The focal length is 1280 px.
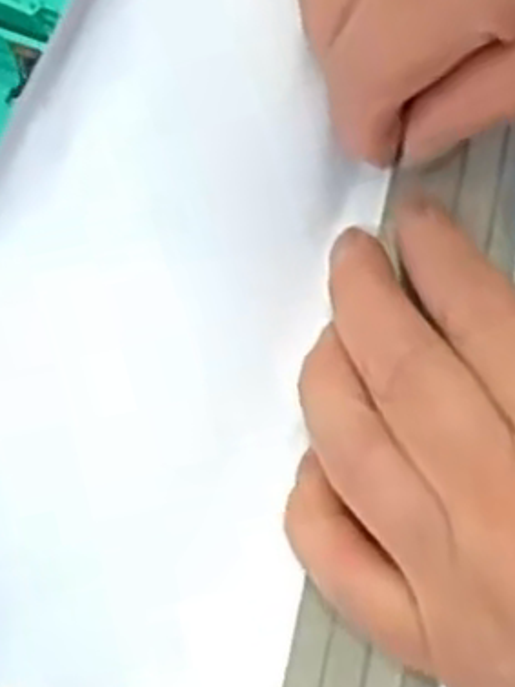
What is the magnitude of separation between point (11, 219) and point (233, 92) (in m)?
0.062

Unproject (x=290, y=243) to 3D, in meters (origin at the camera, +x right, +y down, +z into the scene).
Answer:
(0.008, -0.024, 0.301)

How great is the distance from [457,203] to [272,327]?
0.055 metres

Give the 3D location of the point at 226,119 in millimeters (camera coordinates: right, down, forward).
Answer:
(-7, -51, 291)

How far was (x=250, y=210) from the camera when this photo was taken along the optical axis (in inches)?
11.67

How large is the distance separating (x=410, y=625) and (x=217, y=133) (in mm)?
115

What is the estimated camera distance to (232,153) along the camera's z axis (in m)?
0.293

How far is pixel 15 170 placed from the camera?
0.856 ft

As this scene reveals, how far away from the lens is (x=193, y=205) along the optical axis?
0.288 m

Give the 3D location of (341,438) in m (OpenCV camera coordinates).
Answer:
(0.018, 0.020, 0.271)

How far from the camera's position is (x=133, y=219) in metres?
0.280

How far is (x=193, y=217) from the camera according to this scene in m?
0.288

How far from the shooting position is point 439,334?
267 mm

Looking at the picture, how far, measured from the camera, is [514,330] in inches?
10.37

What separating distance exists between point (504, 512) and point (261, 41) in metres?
0.120

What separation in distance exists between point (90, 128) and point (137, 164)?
1.5 centimetres

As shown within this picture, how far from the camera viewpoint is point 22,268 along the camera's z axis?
266 mm

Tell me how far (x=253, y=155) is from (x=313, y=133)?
1.7 cm
